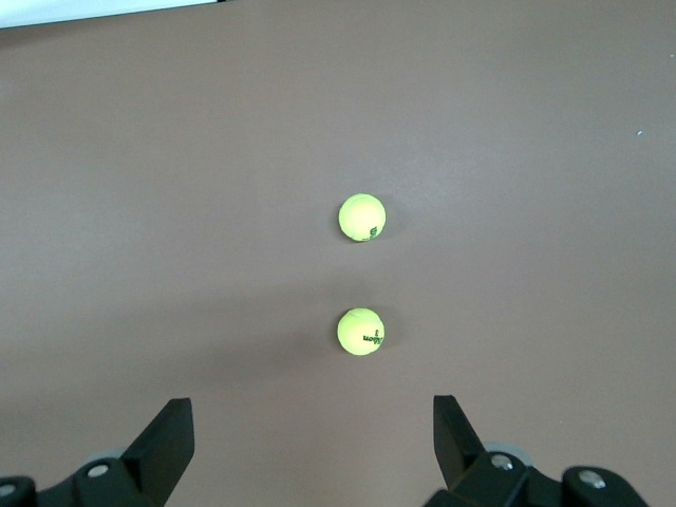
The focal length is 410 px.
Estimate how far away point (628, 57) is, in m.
0.600
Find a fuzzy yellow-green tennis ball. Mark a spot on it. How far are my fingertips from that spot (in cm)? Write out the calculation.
Where the fingertips would meet: pixel (313, 404), depth: about 16.4 cm
Fuzzy yellow-green tennis ball: pixel (362, 211), depth: about 56.9 cm
Ahead = object depth - fingertip depth = 56.9 - 16.4 = 40.5 cm
Right of the fingertips: about 4.2 cm
Down from the fingertips: about -12.0 cm
Straight-line distance = sqrt(ahead^2 + right^2 + down^2) = sqrt(40.5^2 + 4.2^2 + (-12.0)^2) = 42.4 cm
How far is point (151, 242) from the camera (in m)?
0.631
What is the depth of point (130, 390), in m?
0.646
